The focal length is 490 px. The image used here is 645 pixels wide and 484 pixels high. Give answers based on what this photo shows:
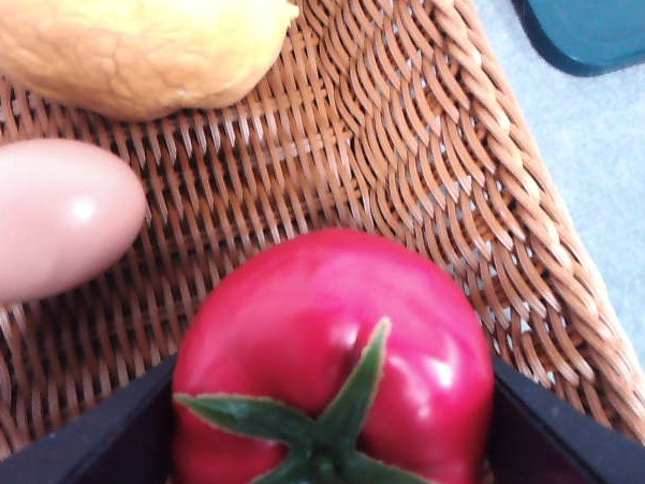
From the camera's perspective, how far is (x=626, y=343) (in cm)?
12.3

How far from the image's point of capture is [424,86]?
0.507ft

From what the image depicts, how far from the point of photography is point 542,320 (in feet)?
0.432

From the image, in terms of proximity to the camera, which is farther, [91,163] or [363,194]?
[363,194]

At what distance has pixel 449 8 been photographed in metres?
0.143

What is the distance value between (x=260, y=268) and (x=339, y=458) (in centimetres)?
3.9

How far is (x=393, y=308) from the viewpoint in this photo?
0.091 metres

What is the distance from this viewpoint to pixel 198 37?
137 mm

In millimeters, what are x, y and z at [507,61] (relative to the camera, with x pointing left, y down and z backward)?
(-82, -80, -217)

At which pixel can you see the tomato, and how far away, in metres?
(334, 352), 0.087 metres

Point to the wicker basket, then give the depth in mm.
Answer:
(453, 147), 148 mm

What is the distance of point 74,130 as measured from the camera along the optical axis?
176 mm

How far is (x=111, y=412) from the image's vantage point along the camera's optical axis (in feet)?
0.300

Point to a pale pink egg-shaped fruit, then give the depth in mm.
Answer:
[48,218], 132 mm

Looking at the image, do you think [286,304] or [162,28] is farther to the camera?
[162,28]

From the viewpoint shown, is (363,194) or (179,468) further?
(363,194)

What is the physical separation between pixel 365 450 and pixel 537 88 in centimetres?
18.6

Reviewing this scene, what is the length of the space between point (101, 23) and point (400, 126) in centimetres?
9.2

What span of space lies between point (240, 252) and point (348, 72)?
78mm

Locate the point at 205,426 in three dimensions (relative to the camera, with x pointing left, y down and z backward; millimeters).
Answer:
(22, 34, -91)
